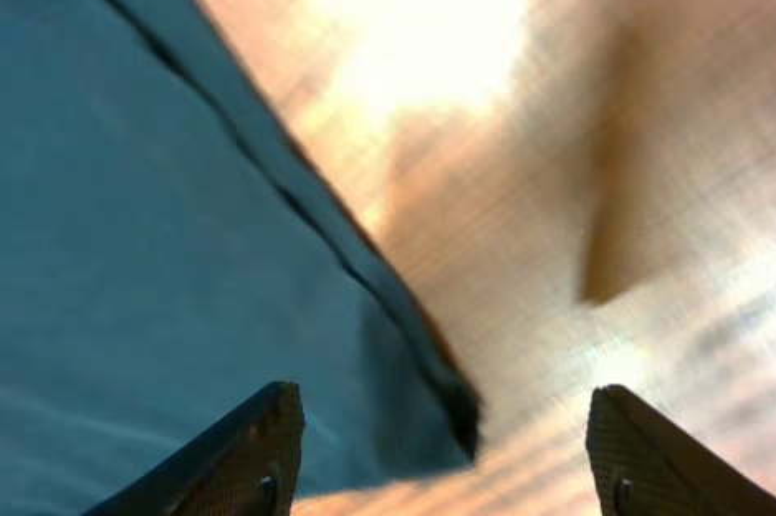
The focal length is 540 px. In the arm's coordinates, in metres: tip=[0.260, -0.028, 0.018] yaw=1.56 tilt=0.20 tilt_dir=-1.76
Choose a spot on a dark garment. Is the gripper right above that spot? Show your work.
Dark garment: at (156, 275)
Where the gripper would land: (468, 325)
Gap right in the image ≈ -0.079 m
Gap up in the image ≈ 0.003 m
Image right, in the arm's axes = (cos(yaw), sin(yaw)) = (cos(1.56), sin(1.56)) = (0.011, 1.000)
Image up, in the arm's axes = (-sin(yaw), cos(yaw)) = (-1.000, 0.011)
Move = gap right × image right + gap up × image up = -0.079 × (0.011, 1.000) + 0.003 × (-1.000, 0.011) = (-0.004, -0.079) m
Target = tip + move = (0.260, -0.028) + (-0.004, -0.079) = (0.256, -0.107) m
Length of the move = √((-0.004)² + (-0.079)²) = 0.079 m
Lined up (within 0.02 m)? 0.079 ≥ 0.02, so no
